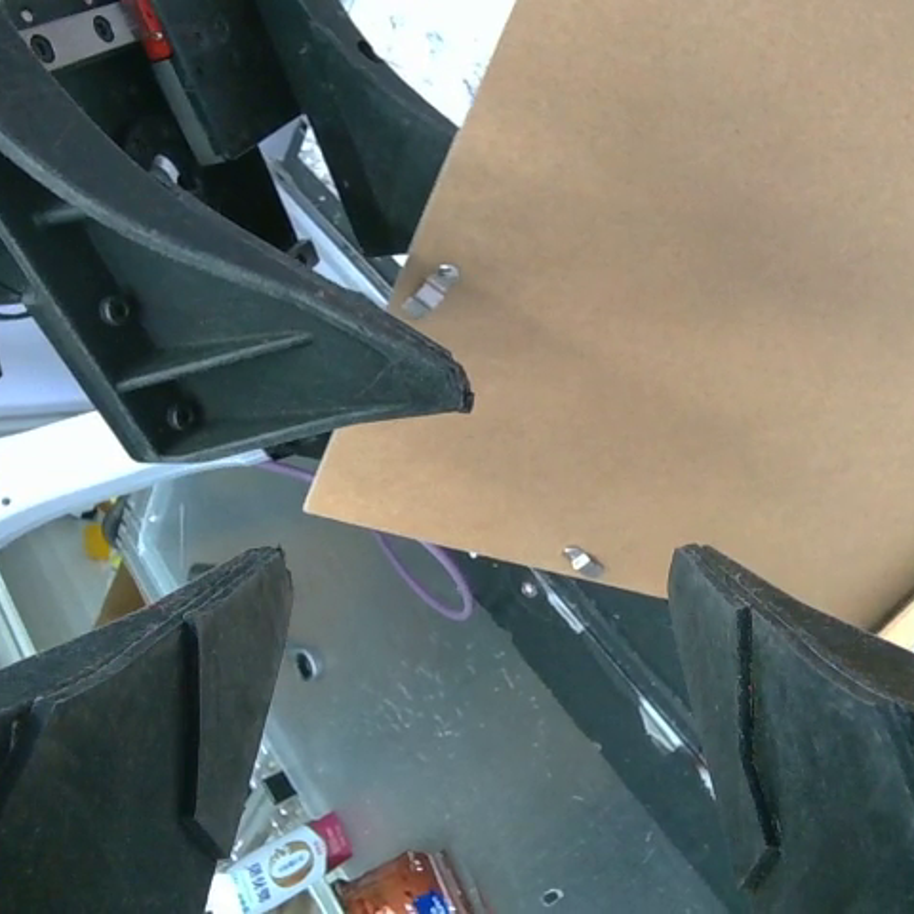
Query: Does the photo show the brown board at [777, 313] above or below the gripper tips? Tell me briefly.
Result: In the photo, the brown board at [777, 313] is above the gripper tips.
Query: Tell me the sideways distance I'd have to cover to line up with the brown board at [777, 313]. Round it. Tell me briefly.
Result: From here, 9cm right.
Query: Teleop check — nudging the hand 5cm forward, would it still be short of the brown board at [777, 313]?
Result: Yep.
